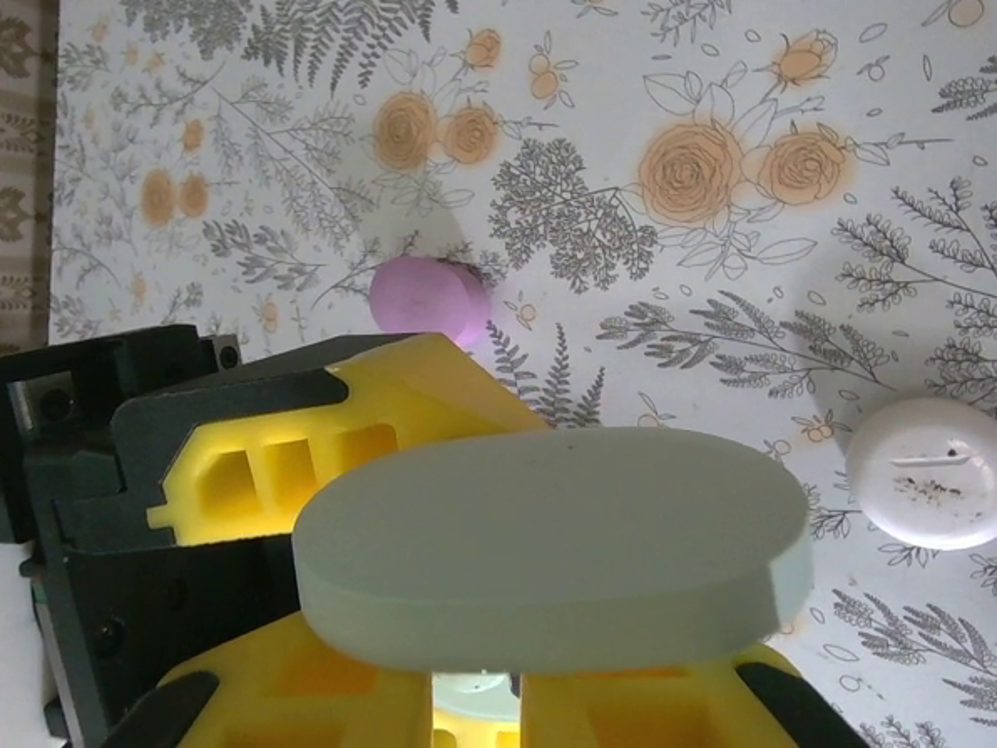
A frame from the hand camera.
(1) Under 45 centimeters from my fingertips to the shut white case at (927, 472)? (Y/N)
Solution: Y
(2) For alignment with the pink case at (429, 298), what lateral step should the arm take? Reply in plain English.
Solution: Around 1.7 centimeters to the left.
(3) Robot, how far forward along the gripper's axis is the pink case at (429, 298) from your fingertips? Reply in plain English.
Solution: 21.1 centimeters ahead.
